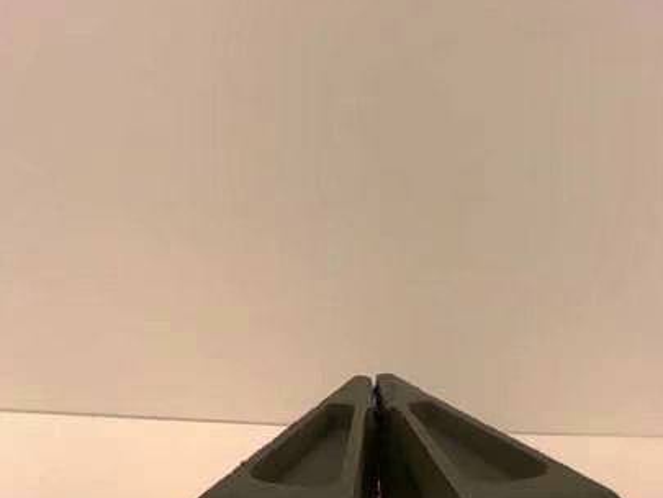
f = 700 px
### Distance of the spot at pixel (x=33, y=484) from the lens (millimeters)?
Somewhere near 621 mm.

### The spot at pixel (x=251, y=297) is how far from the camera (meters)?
0.639 m, roughly.

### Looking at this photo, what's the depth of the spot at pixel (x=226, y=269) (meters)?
It's about 0.629 m away.

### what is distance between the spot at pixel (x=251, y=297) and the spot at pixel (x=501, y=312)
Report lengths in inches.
approx 9.0 in

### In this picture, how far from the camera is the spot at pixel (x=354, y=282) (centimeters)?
Roughly 62.3 cm from the viewpoint.

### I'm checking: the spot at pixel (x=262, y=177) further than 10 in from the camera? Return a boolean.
true

